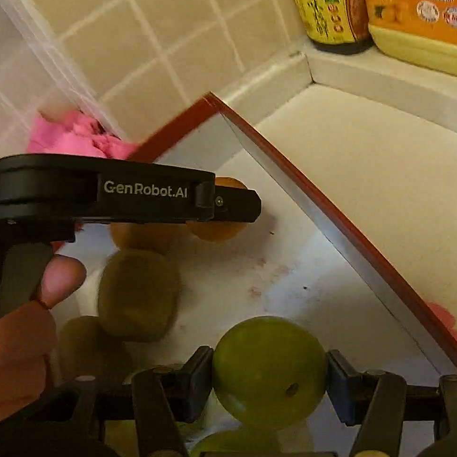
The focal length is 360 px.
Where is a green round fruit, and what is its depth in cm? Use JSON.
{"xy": [269, 373], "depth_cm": 11.5}
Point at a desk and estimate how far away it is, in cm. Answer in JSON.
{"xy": [434, 200], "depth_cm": 28.0}
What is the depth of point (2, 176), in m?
0.09
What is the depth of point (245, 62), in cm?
34.7
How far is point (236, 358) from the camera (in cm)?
11.9
